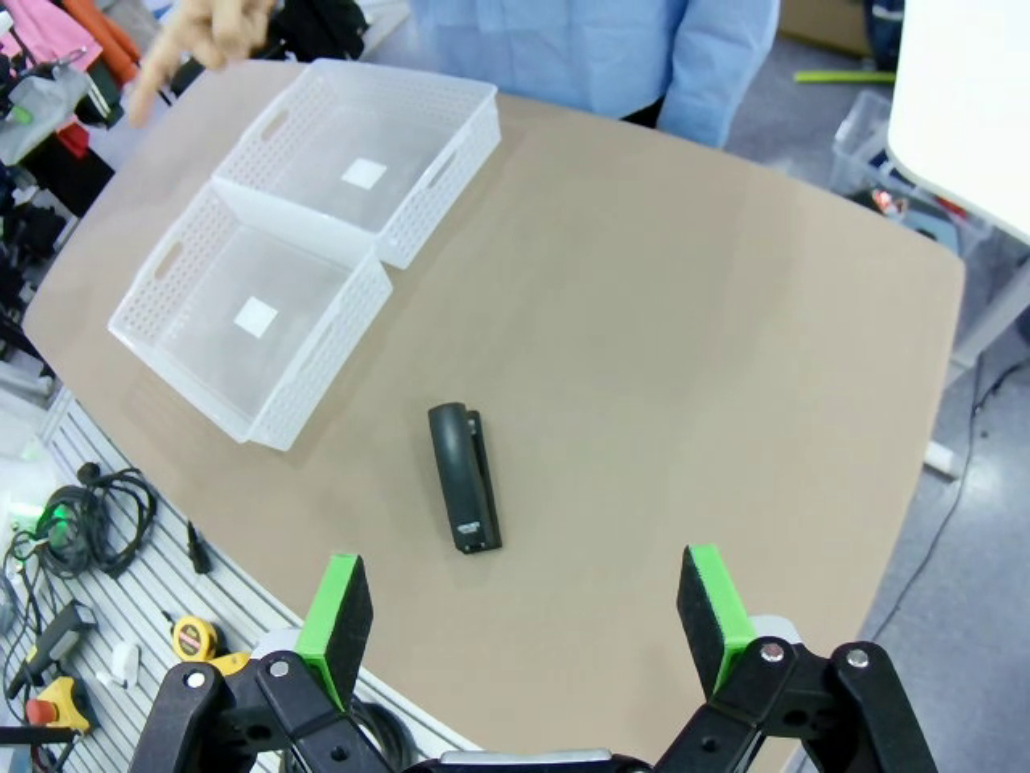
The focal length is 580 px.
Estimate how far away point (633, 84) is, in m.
0.604
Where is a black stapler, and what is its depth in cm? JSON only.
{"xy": [464, 477], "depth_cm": 43.9}
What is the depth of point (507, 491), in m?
0.473
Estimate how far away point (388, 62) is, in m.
2.158
